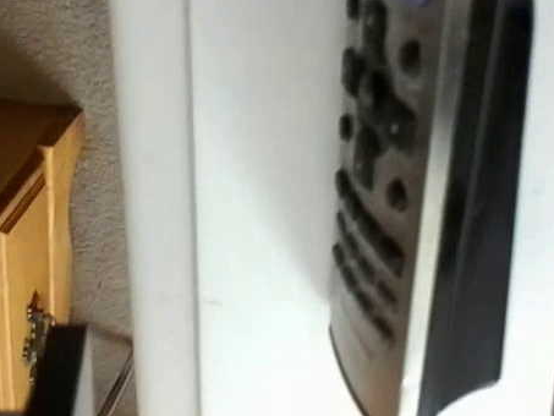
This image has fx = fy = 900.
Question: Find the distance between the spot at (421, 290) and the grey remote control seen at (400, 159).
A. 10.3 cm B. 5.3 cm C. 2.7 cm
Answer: C.

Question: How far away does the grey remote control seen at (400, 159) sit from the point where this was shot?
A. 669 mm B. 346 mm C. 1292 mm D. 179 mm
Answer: D.

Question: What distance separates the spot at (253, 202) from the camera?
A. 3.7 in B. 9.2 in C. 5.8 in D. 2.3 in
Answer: B.

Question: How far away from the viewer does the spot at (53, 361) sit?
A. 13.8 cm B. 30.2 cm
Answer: A.

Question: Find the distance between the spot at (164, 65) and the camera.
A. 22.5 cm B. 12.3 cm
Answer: A.

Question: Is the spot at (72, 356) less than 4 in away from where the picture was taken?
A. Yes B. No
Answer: B.

